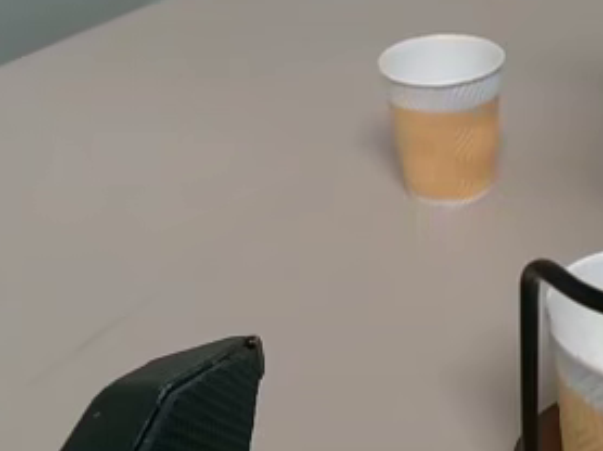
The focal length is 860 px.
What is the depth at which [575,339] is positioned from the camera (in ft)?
0.793

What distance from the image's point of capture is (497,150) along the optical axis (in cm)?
48.5

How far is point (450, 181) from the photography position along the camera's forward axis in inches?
18.61

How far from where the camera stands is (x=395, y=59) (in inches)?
18.88

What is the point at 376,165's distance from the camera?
51.9cm

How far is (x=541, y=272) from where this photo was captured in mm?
237

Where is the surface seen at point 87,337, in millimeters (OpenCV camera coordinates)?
(-101, 54, 429)

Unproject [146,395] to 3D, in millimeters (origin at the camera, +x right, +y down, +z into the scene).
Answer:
(-14, 16, 82)

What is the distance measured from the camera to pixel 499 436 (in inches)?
12.85

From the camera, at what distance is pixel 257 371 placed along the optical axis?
104 millimetres

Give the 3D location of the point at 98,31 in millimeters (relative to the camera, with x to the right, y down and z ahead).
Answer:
(-188, -183, 850)

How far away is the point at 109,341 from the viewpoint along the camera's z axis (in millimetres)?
423
